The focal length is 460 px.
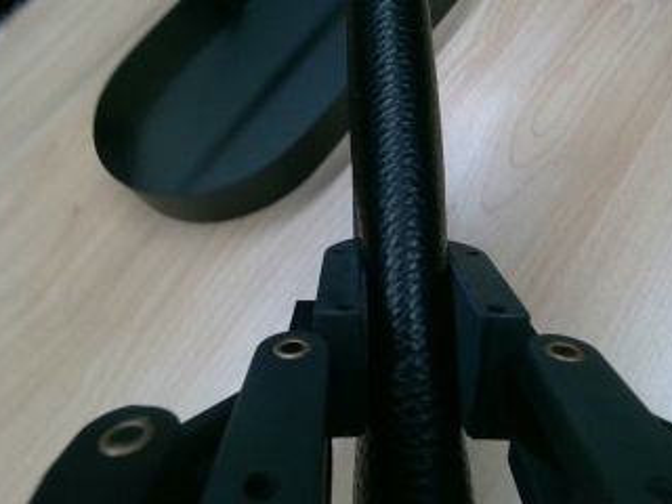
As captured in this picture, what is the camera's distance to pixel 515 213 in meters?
0.217

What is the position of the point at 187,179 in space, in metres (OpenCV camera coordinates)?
(-0.090, -0.044, 0.280)

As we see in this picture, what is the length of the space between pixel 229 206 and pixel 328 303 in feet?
0.585

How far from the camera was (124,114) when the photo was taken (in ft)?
0.982

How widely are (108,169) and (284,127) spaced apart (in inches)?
4.05

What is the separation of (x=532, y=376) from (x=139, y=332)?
0.222 m

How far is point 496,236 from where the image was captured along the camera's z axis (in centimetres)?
21.5

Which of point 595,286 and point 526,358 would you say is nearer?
point 526,358

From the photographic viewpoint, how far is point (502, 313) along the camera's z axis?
7.5 centimetres

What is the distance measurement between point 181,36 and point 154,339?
20.7 cm

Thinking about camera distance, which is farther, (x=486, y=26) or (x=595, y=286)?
(x=486, y=26)

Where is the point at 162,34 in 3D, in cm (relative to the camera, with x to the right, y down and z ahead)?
(-11.4, -14.4, 30.3)

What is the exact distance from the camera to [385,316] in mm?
90

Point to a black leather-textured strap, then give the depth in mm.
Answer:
(395, 211), 96 mm

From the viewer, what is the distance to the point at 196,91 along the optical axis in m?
0.312

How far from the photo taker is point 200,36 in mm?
324

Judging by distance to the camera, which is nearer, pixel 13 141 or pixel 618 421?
pixel 618 421

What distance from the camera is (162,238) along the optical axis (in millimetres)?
267
